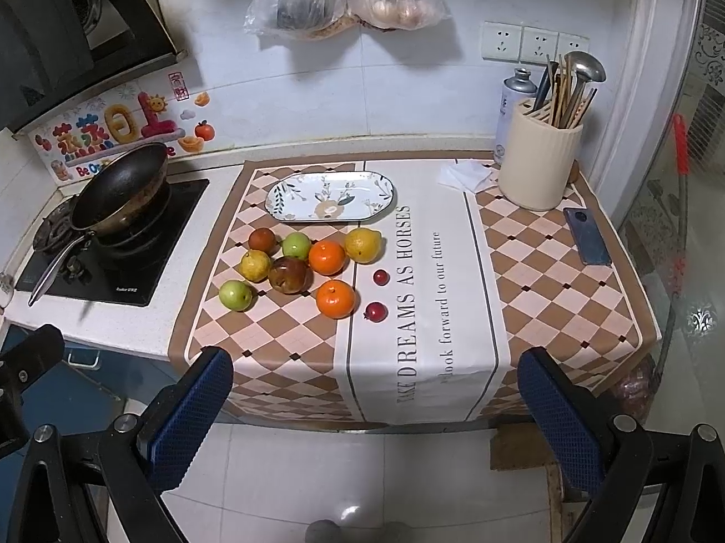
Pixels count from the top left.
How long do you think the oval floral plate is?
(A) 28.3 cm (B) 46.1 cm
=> A
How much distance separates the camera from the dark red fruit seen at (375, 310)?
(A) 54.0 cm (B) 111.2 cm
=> A
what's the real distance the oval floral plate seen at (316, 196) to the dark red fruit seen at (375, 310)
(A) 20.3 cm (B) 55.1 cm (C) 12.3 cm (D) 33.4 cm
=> D
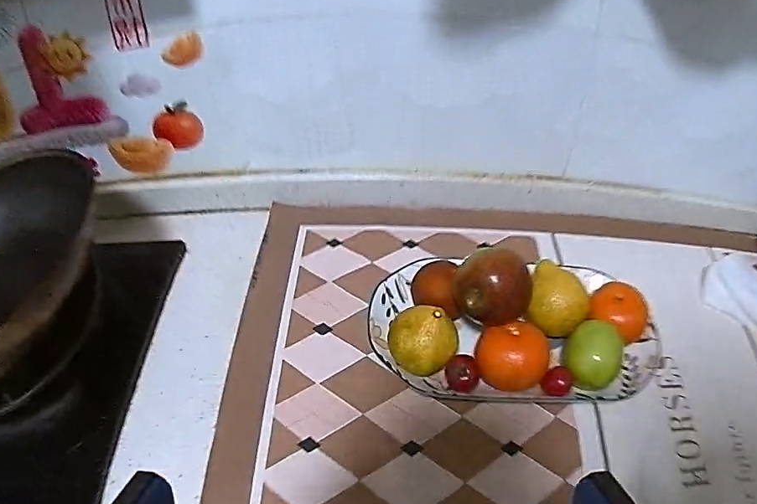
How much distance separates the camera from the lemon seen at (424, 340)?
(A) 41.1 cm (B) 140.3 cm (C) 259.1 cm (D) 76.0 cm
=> A
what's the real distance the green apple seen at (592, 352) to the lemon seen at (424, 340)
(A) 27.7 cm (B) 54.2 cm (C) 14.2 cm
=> C
